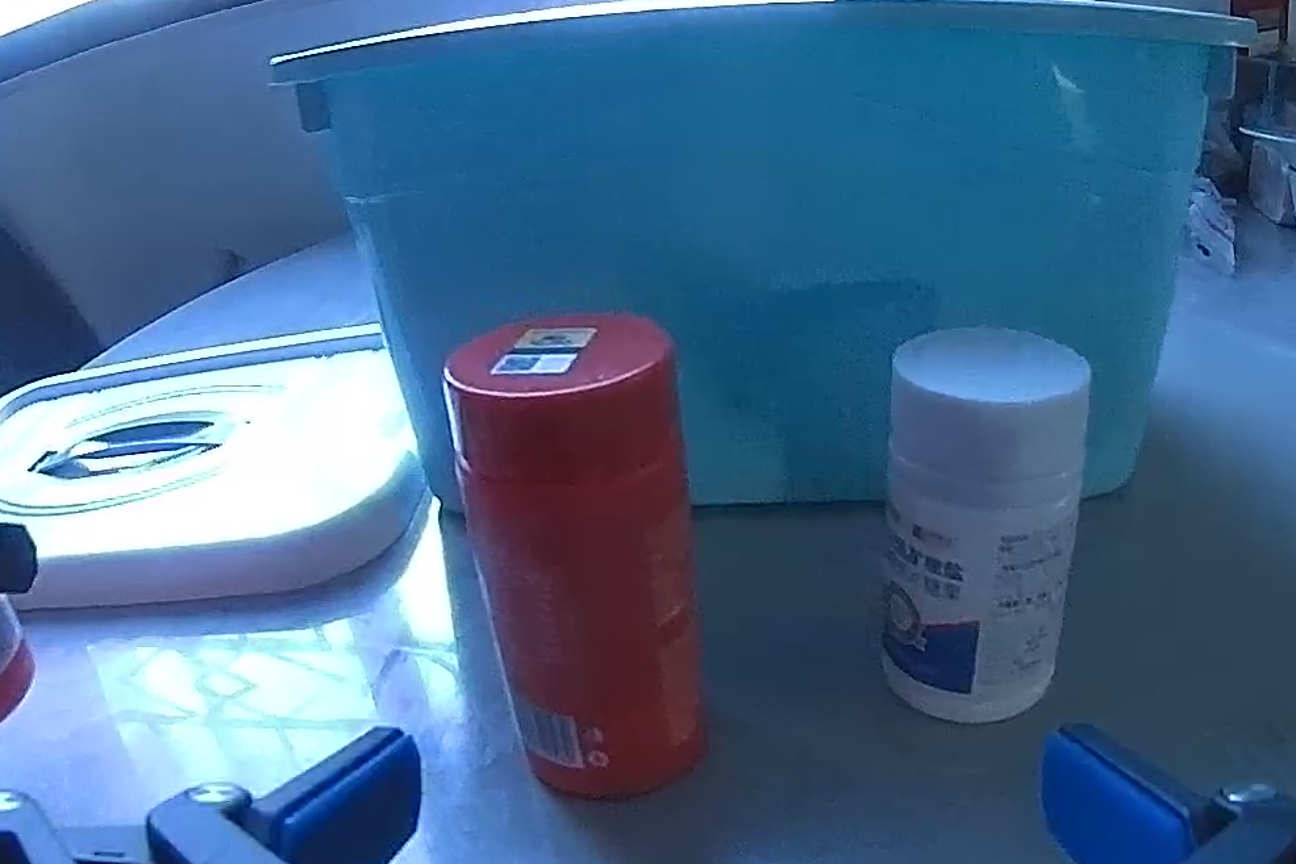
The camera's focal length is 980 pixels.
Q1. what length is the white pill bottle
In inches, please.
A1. approx. 3.9 inches

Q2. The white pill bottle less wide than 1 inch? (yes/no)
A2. no

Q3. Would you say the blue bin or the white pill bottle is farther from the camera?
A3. the blue bin

